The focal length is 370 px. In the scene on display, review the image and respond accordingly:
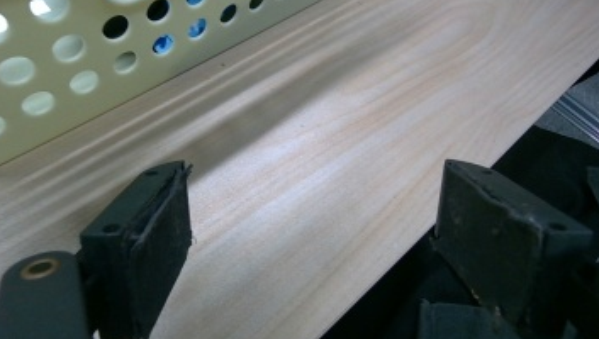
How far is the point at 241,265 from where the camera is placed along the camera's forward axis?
0.12 m

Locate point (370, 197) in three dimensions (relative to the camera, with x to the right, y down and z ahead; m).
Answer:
(0.027, 0.011, 0.143)

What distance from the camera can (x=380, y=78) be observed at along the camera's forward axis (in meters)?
0.17

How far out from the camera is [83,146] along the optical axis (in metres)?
0.13

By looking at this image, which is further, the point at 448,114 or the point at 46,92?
the point at 448,114

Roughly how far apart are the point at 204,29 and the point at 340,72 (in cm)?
6.4

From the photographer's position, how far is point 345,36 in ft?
0.60

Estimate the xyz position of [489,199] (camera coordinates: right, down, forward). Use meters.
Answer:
(0.036, 0.006, 0.071)

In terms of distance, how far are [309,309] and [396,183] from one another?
60 mm

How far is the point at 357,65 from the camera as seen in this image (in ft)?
0.57

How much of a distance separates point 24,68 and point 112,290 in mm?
75

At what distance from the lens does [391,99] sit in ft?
0.56

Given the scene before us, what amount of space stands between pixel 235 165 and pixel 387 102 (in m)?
0.08

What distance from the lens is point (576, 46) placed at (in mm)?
218

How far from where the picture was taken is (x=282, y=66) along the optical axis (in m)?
0.17

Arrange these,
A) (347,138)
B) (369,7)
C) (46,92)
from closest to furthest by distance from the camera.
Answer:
(46,92) → (347,138) → (369,7)

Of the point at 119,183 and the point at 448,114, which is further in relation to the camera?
the point at 448,114
